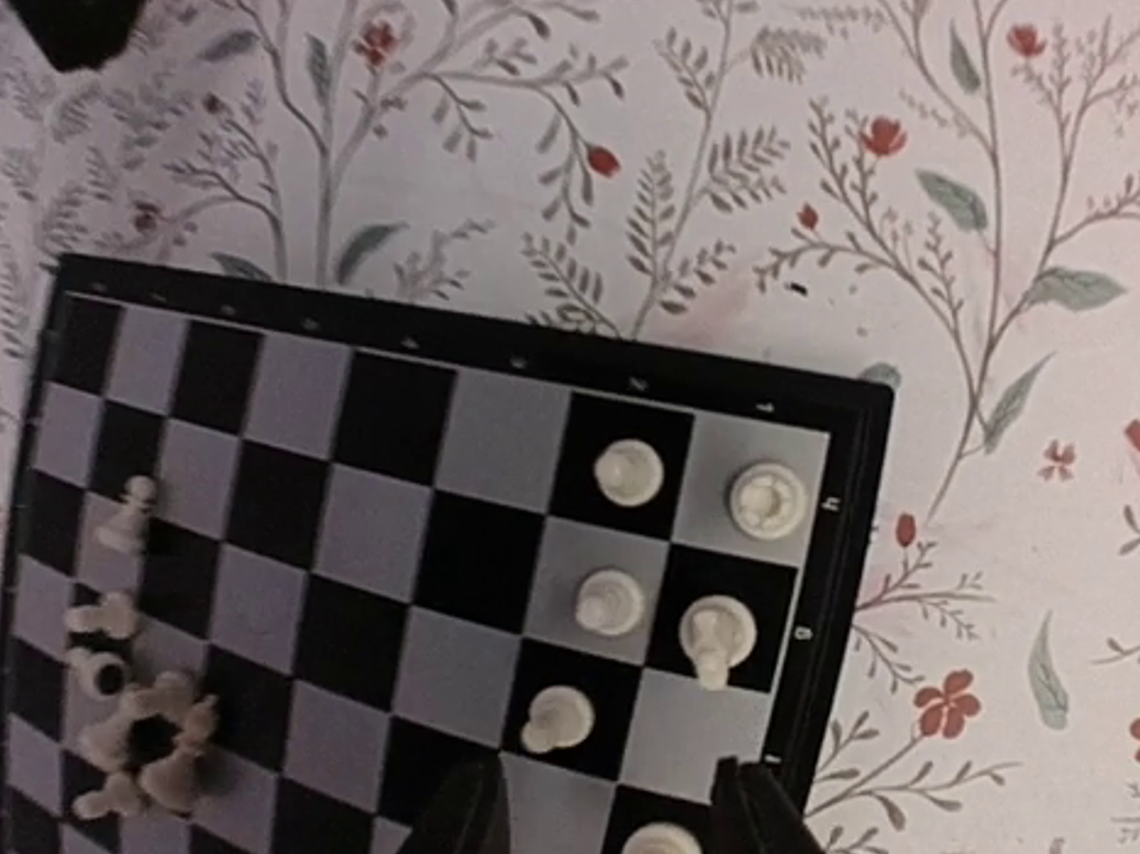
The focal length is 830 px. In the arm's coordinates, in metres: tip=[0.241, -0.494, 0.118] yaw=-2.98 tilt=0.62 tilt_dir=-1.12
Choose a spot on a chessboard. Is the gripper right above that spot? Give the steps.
Chessboard: pixel (384, 520)
Where the gripper would land: (696, 652)
Gap right in the picture ~ -0.082 m
Gap up in the picture ~ 0.031 m
Picture right, in the arm's axes = (cos(yaw), sin(yaw)) = (cos(-2.98), sin(-2.98)) = (-0.987, -0.161)
Picture up, in the arm's axes = (-sin(yaw), cos(yaw)) = (0.161, -0.987)
Move = gap right * picture right + gap up * picture up = -0.082 * (-0.987, -0.161) + 0.031 * (0.161, -0.987) = (0.086, -0.017) m
New position = tip + move = (0.241, -0.494) + (0.086, -0.017) = (0.327, -0.511) m
Distance to move = sqrt(0.086**2 + (-0.017)**2) = 0.088 m
Lined up (within 0.02 m)? 0.088 >= 0.02, so no
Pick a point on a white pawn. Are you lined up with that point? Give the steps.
White pawn: pixel (123, 533)
Where the gripper would land: (696, 652)
Gap right in the picture ~ -0.169 m
Gap up in the picture ~ 0.024 m
Picture right, in the arm's axes = (cos(yaw), sin(yaw)) = (cos(-2.98), sin(-2.98)) = (-0.987, -0.161)
Picture up, in the arm's axes = (-sin(yaw), cos(yaw)) = (0.161, -0.987)
Move = gap right * picture right + gap up * picture up = -0.169 * (-0.987, -0.161) + 0.024 * (0.161, -0.987) = (0.171, 0.004) m
New position = tip + move = (0.241, -0.494) + (0.171, 0.004) = (0.412, -0.490) m
Distance to move = sqrt(0.171**2 + 0.004**2) = 0.171 m
Lined up (within 0.02 m)? 0.171 >= 0.02, so no
